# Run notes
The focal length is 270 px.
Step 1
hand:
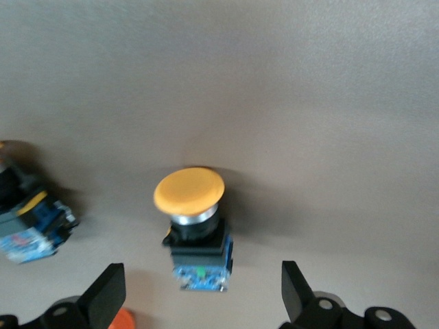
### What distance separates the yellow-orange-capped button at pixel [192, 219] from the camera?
0.144 m.

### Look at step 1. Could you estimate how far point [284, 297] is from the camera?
0.145 m.

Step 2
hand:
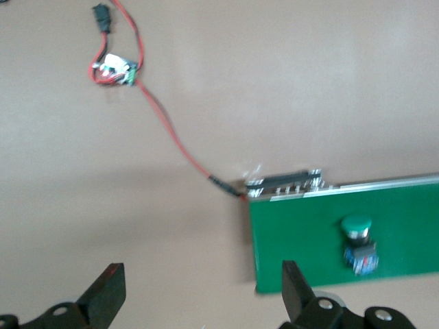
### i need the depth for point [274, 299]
0.483 m.

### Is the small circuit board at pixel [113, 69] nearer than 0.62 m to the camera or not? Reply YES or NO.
YES.

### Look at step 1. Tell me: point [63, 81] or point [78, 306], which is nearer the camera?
Point [78, 306].

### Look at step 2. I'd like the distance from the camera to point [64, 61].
0.405 m.

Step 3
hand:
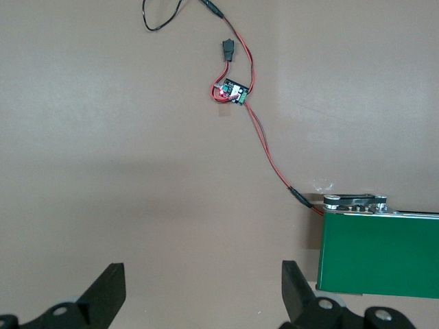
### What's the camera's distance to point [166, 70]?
0.511 m.

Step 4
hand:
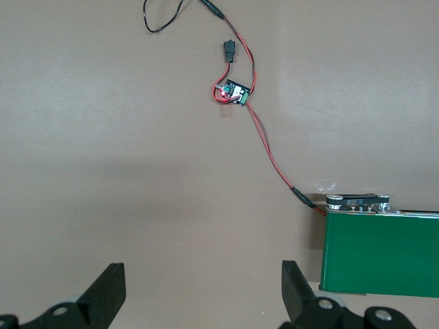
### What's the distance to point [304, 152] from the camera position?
0.520 m.

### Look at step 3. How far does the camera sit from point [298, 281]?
0.124 m.

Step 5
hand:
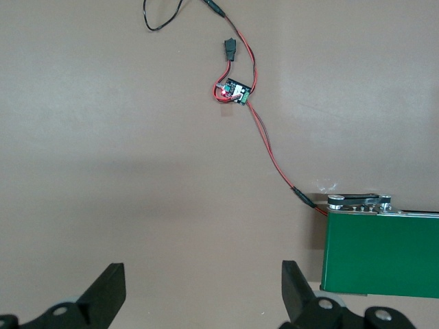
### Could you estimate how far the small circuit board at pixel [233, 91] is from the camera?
0.496 m.

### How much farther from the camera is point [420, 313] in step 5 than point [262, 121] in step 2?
0.119 m.

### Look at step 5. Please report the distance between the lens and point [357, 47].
0.484 m.

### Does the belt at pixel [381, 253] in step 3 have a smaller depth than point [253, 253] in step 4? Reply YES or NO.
YES.

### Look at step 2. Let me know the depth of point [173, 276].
0.468 m.

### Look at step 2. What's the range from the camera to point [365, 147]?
0.445 m.

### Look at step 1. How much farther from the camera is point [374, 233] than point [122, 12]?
0.044 m.

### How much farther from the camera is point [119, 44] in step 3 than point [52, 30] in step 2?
0.111 m.

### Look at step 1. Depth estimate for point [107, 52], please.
0.133 m.

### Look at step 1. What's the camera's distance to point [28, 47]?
0.137 m.

